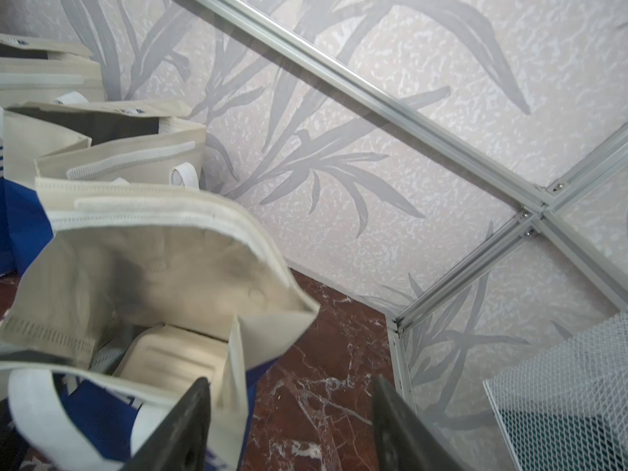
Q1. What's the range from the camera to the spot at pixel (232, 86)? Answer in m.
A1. 0.480 m.

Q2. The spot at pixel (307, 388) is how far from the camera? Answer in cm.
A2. 46.7 cm.

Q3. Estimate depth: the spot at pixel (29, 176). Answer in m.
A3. 0.227 m.

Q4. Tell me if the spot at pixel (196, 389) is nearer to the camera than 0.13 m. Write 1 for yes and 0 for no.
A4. 1

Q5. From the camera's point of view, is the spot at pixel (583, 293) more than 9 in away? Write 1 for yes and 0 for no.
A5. 1

